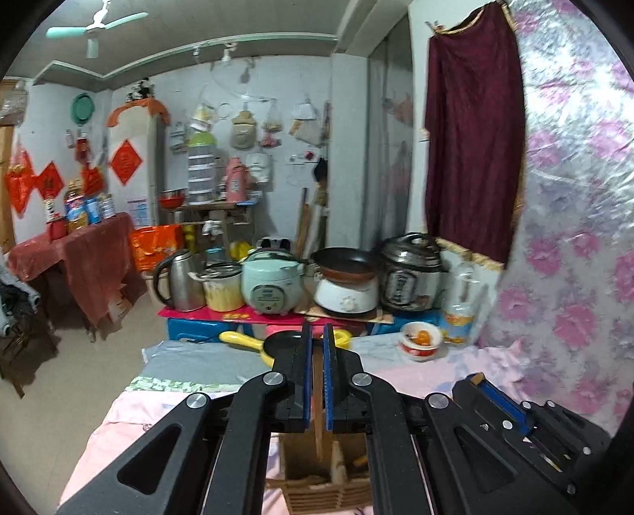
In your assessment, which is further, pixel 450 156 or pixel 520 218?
pixel 450 156

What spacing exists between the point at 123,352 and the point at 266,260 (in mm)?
1245

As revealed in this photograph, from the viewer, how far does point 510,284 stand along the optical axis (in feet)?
1.712

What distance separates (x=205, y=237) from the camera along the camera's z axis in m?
1.861

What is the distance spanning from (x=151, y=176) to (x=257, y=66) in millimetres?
1430

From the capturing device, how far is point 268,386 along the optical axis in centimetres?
7.2

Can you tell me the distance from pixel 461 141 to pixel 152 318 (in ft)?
7.081

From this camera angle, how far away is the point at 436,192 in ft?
2.952

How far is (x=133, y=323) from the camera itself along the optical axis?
142.6cm

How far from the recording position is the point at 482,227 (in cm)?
66.2

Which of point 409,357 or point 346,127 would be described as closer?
point 409,357

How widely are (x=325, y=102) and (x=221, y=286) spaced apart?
1.964 meters

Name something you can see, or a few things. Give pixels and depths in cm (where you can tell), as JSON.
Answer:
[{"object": "slatted wooden utensil holder", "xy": [317, 493]}, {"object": "pressure cooker", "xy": [413, 273], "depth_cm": 79.8}, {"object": "bottle", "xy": [461, 313], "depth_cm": 61.1}, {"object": "rice cooker", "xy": [272, 285], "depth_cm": 78.8}, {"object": "kettle", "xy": [180, 281], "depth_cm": 81.4}, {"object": "thin wooden chopstick", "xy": [317, 401]}]

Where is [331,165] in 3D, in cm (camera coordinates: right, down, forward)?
(12.5, -80.4, 203.8)

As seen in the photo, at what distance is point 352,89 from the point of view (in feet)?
5.920

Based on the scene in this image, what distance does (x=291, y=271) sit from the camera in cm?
82.0

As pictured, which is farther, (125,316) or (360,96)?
(360,96)

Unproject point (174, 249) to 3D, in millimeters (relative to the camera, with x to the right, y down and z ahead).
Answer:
(-1067, -69, 1626)
